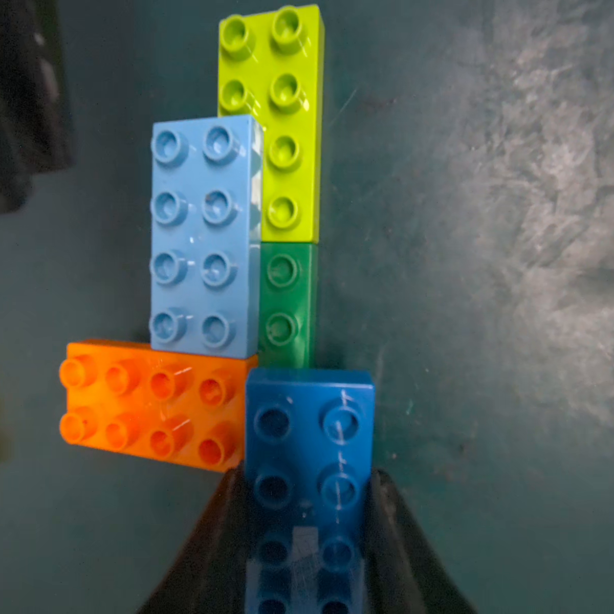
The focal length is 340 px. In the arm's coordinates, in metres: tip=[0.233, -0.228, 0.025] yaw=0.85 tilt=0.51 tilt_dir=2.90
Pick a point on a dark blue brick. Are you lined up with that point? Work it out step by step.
Dark blue brick: at (309, 425)
Spot straight below the gripper: (311, 495)
Gap right in the image: about 0.004 m
Gap up in the image: about 0.024 m
Image right, in the arm's axes = (cos(yaw), sin(yaw)) = (cos(0.85), sin(0.85)) = (0.660, 0.751)
Image up, in the arm's axes = (-sin(yaw), cos(yaw)) = (-0.751, 0.660)
Move = gap right * image right + gap up * image up = 0.004 * (0.660, 0.751) + 0.024 * (-0.751, 0.660) = (-0.015, 0.019) m
Target = tip + move = (0.233, -0.228) + (-0.015, 0.019) = (0.218, -0.209) m
Length of the move = sqrt((-0.015)^2 + 0.019^2) = 0.024 m
Lined up (within 0.02 m)? 0.024 >= 0.02, so no
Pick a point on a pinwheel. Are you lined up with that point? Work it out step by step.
Pinwheel: at (203, 234)
Spot straight below the gripper: (311, 495)
Gap right in the image: about -0.027 m
Gap up in the image: about 0.067 m
Image right, in the arm's axes = (cos(yaw), sin(yaw)) = (cos(0.85), sin(0.85)) = (0.660, 0.751)
Image up, in the arm's axes = (-sin(yaw), cos(yaw)) = (-0.751, 0.660)
Move = gap right * image right + gap up * image up = -0.027 * (0.660, 0.751) + 0.067 * (-0.751, 0.660) = (-0.068, 0.024) m
Target = tip + move = (0.233, -0.228) + (-0.068, 0.024) = (0.165, -0.204) m
Length of the move = sqrt((-0.068)^2 + 0.024^2) = 0.072 m
Lined up (within 0.02 m)? 0.072 >= 0.02, so no
